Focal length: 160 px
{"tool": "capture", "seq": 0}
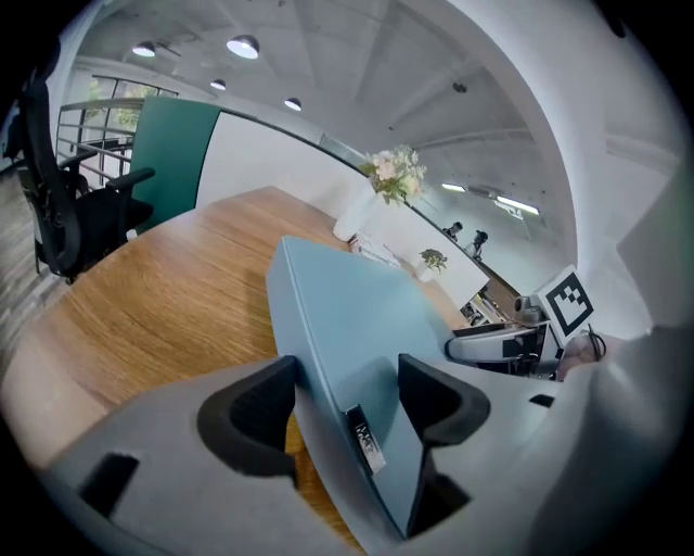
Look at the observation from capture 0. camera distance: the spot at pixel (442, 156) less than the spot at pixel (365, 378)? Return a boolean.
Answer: False
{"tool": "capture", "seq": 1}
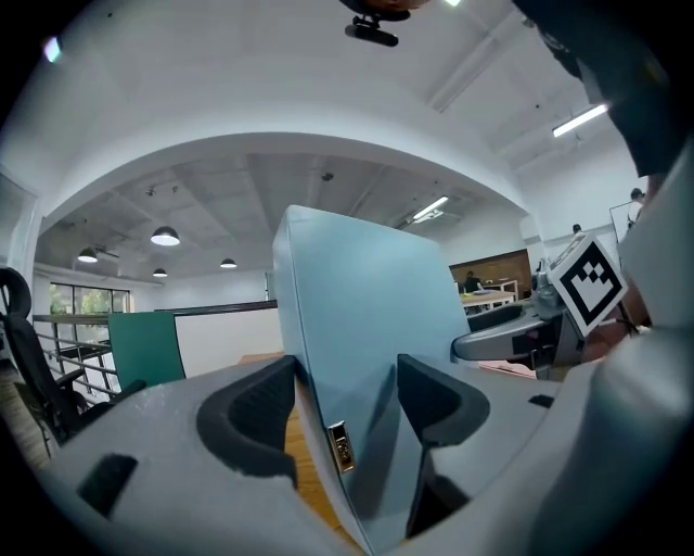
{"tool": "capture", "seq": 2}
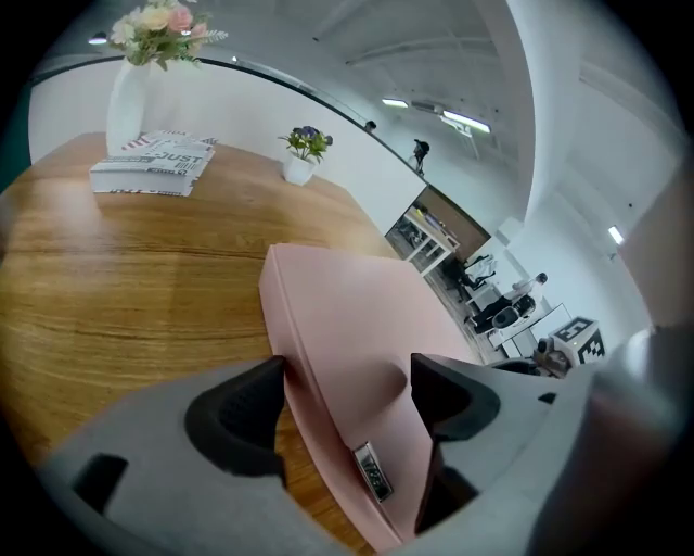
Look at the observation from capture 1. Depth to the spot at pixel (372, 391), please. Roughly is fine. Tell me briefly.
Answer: It's 8 cm away.
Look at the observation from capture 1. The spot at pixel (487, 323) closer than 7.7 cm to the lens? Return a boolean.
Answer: False
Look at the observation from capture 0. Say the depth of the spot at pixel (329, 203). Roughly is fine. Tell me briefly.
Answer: Approximately 66 cm.
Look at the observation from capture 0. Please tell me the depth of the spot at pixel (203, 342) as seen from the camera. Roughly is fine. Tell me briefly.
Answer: Somewhere near 11 cm.
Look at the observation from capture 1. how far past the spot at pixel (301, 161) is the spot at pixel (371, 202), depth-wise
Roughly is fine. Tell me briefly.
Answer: My estimate is 153 cm.
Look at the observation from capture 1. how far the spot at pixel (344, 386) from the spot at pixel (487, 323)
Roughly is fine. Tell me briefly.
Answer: They're about 23 cm apart.
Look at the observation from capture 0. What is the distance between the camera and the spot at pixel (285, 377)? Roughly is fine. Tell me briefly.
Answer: 7 cm, roughly.
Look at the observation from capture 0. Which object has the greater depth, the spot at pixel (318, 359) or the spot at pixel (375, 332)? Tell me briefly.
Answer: Looks like the spot at pixel (375, 332).
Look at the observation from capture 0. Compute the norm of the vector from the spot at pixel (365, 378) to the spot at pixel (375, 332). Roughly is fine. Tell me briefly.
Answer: I get 3 cm.
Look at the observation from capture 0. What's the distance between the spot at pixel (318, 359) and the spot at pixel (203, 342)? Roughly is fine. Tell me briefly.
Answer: They're about 12 cm apart.
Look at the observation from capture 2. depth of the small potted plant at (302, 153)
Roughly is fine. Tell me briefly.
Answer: It's about 34 cm away.
